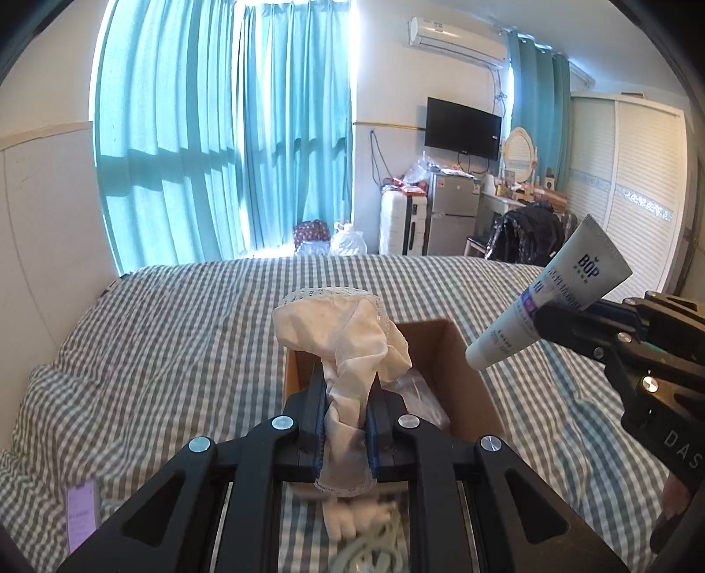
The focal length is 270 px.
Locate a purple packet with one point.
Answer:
(81, 516)

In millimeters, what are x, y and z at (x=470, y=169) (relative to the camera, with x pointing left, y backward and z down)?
(-1114, -1954, -1148)

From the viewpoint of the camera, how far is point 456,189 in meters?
1.725

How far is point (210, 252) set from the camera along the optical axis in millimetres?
1414

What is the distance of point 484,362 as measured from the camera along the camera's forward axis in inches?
5.89

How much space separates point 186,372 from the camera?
1.204 feet

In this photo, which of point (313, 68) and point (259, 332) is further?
point (313, 68)

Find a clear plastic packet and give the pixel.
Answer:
(419,397)

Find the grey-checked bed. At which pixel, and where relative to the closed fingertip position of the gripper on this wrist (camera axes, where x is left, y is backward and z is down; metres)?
[176, 344], offset (0.308, -0.302, 0.044)

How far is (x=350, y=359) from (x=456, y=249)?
211.7 centimetres

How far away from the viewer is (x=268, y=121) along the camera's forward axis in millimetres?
1771

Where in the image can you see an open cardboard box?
(464,369)

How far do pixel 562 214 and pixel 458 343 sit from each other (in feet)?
7.937

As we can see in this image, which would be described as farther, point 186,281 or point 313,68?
point 313,68

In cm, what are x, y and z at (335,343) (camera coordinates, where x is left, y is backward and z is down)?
(0.3, -10.8, 1.7)

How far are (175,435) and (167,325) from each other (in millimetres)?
263

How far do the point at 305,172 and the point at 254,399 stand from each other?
2122mm

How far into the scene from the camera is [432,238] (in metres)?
1.910

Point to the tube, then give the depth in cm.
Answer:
(546,296), 10.2 cm

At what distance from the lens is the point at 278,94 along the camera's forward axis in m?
1.657

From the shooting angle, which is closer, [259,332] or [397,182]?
[259,332]

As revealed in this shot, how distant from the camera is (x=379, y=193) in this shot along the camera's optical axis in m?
2.091
